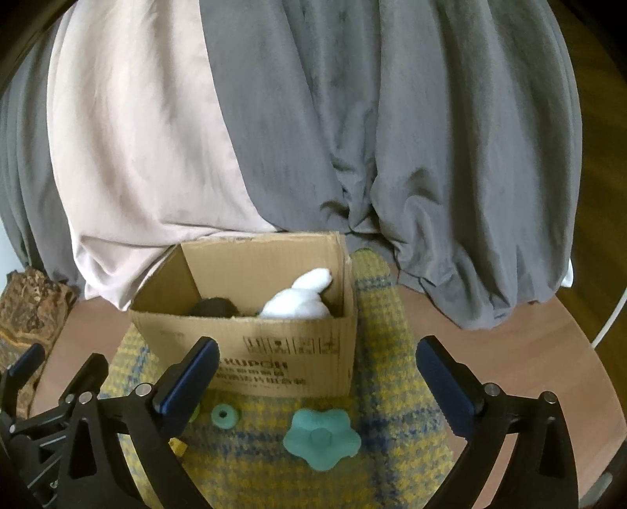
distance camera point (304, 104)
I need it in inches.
The depth is 11.3 in.
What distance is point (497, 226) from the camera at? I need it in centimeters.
Roughly 28.5 cm from the viewpoint.
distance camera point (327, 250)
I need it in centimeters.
The depth is 31.1 cm.
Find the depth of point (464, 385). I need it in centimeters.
That's 6.6 cm.
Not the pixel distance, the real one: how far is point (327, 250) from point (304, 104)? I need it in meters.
Estimated: 0.215 m.
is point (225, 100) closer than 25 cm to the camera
No
